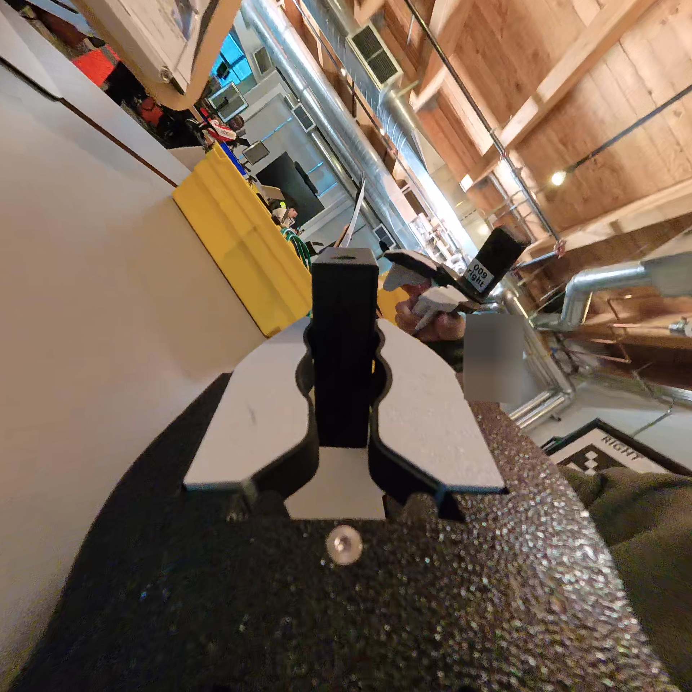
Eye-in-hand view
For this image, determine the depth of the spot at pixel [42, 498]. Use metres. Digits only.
0.09
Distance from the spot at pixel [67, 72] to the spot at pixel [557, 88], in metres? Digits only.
3.10
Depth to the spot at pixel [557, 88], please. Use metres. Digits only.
2.18
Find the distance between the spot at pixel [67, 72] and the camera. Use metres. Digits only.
0.37
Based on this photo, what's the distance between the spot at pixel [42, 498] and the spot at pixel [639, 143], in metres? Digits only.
3.68
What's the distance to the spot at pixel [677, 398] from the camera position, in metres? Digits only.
2.73
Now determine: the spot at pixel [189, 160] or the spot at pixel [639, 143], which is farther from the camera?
spot at pixel [189, 160]
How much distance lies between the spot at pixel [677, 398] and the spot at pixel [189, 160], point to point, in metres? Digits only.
5.23
